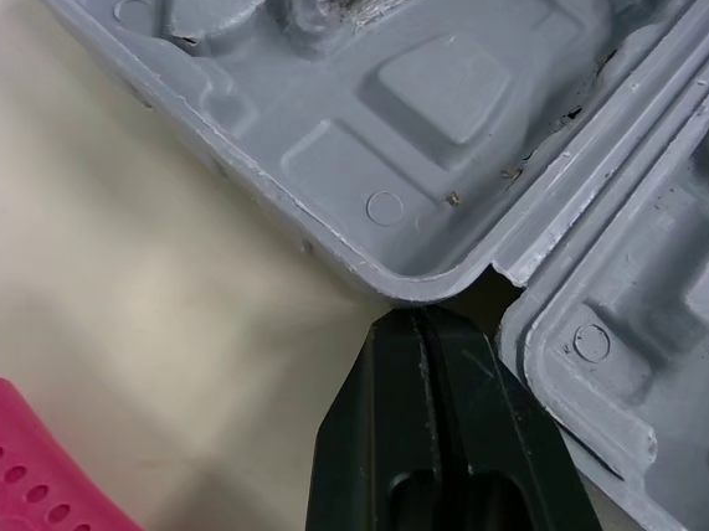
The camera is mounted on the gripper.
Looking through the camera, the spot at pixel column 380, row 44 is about 11.4 cm away.
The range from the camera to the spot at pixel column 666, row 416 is 9.4 cm.
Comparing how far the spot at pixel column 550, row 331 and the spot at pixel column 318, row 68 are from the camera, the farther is the spot at pixel column 318, row 68.
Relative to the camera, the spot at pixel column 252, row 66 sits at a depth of 10.7 cm.
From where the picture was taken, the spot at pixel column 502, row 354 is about 7.6 cm away.
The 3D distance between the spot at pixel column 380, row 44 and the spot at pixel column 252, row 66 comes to 3.0 cm.
